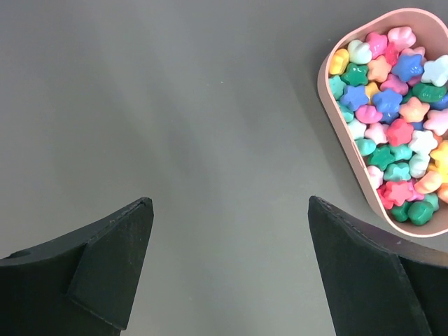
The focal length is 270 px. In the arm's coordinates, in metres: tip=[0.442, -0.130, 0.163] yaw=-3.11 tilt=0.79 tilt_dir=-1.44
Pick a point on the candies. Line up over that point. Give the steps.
Candies: at (391, 120)
Where the gripper would land: (243, 175)
Error right in the image ~ 0.137 m
Error up in the image ~ 0.054 m
Image right, in the arm's axes = (cos(yaw), sin(yaw)) = (cos(-3.11), sin(-3.11)) = (-1.000, -0.032)
Image up, in the arm's axes = (-sin(yaw), cos(yaw)) = (0.032, -1.000)
Move = error right * image right + error up * image up = 0.137 * (-1.000, -0.032) + 0.054 * (0.032, -1.000) = (-0.135, -0.058) m
Goal = tip + move = (0.442, -0.130) + (-0.135, -0.058) = (0.307, -0.188) m
Length of the move = sqrt((-0.135)**2 + (-0.058)**2) = 0.147 m
Lined up before the move (within 0.02 m)? 0.147 >= 0.02, so no
